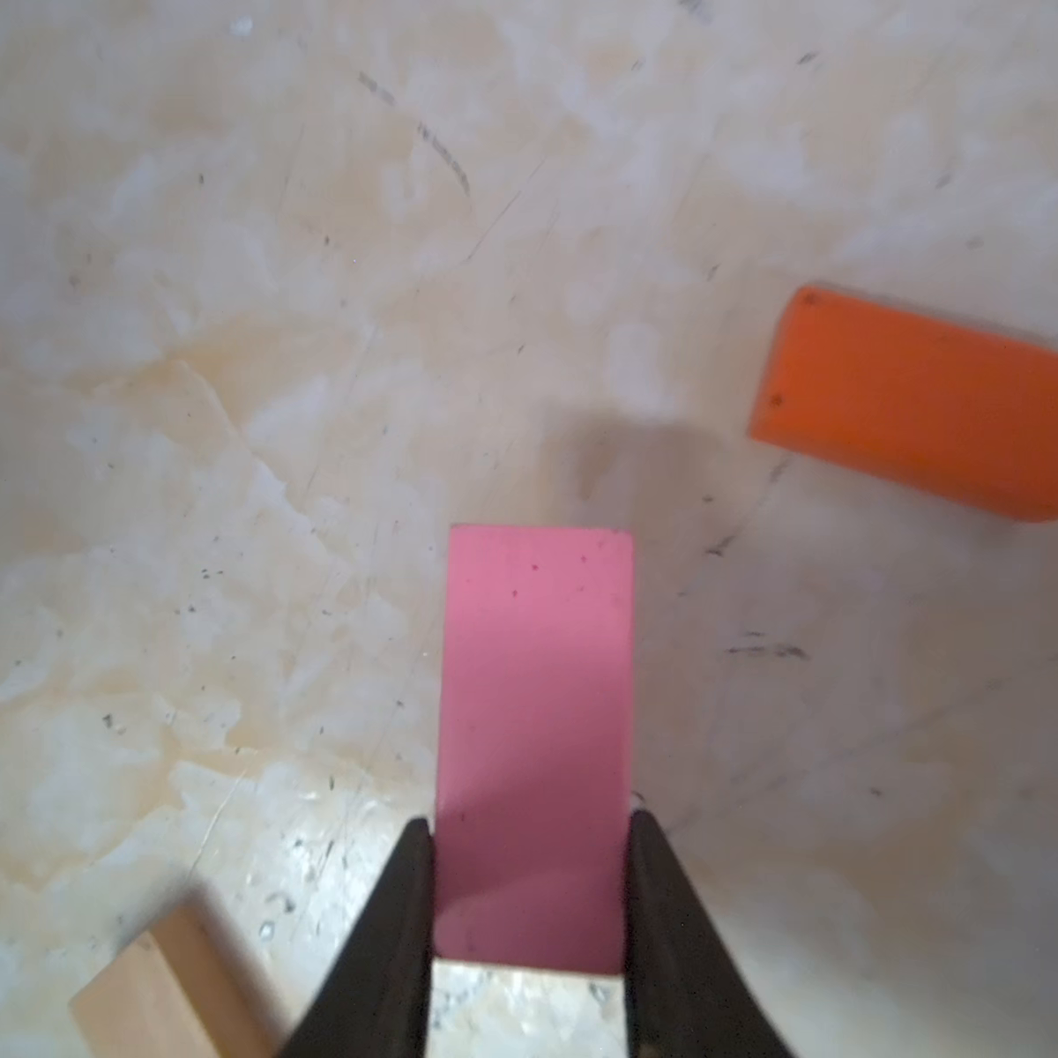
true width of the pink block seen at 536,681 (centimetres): 2.8
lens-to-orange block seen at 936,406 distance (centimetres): 11.7
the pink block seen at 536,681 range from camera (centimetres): 8.8
